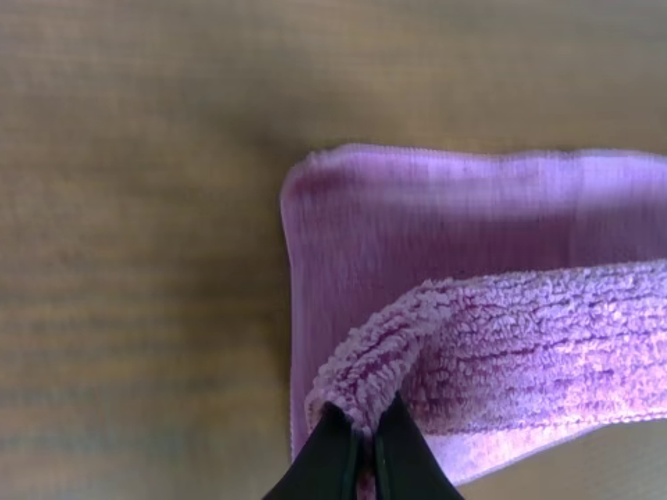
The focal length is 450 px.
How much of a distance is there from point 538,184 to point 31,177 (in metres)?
0.238

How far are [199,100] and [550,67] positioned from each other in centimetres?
21.7

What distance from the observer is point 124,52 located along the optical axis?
210 mm

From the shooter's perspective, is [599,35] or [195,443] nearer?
[195,443]

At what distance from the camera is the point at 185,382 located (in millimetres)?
173

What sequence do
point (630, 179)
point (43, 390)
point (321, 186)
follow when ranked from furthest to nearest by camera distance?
point (630, 179) → point (321, 186) → point (43, 390)

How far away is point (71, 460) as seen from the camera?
158mm

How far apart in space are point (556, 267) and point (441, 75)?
125mm

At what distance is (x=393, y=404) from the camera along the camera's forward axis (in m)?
0.082

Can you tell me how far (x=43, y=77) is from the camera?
19.7 cm

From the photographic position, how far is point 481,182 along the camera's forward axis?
233 millimetres

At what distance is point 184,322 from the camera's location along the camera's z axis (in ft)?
0.591

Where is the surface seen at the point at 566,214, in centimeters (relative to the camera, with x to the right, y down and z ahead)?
(12.9, -2.0, 24.1)

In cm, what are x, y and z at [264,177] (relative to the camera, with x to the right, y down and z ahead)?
(-3.1, -3.3, 20.7)

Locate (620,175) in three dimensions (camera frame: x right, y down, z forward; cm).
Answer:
(17.1, -4.4, 25.5)

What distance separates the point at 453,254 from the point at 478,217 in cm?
2.6

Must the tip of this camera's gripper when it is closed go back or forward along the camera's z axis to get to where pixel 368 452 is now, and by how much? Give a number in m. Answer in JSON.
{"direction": "back", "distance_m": 0.023}

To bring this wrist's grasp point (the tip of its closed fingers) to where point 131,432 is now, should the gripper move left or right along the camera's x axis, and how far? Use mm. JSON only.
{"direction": "left", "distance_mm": 77}

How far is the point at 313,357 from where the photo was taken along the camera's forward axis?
184 mm

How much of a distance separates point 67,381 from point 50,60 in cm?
13.5

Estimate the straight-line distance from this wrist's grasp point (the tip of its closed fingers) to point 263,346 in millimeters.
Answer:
95

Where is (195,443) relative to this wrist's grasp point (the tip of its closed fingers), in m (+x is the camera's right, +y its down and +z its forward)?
(-0.056, 0.037, 0.073)

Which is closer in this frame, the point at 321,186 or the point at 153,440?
the point at 153,440

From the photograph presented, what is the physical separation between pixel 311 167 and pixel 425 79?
0.302ft

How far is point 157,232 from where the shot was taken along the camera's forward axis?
0.618 feet

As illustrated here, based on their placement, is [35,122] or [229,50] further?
[229,50]

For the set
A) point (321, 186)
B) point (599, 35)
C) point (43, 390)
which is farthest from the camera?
point (599, 35)
